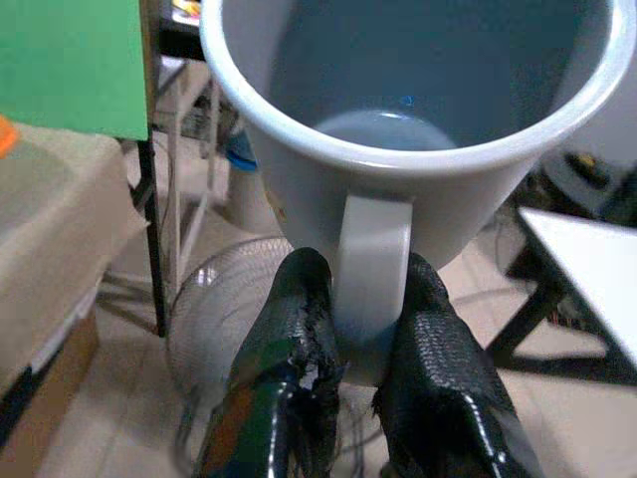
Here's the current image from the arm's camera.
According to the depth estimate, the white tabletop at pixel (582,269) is 17 in from the camera.
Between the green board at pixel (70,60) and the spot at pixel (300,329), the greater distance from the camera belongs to the green board at pixel (70,60).
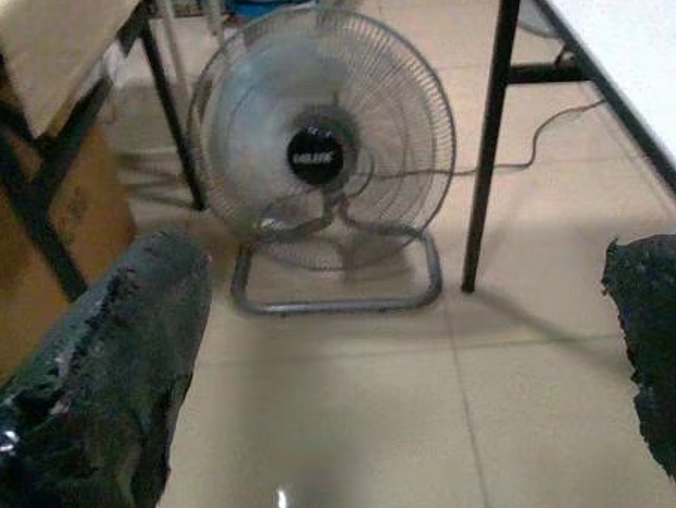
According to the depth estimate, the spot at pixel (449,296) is 43 in from the camera.
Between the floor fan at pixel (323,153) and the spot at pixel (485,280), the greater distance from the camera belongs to the spot at pixel (485,280).
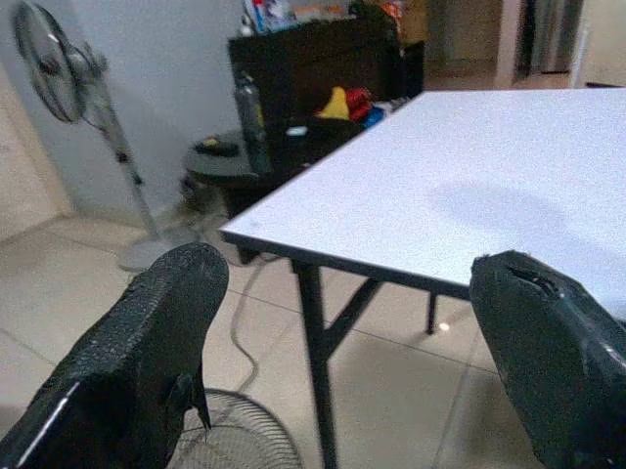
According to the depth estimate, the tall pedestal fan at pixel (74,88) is 48 in from the camera.
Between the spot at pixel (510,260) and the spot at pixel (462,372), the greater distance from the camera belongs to the spot at pixel (462,372).
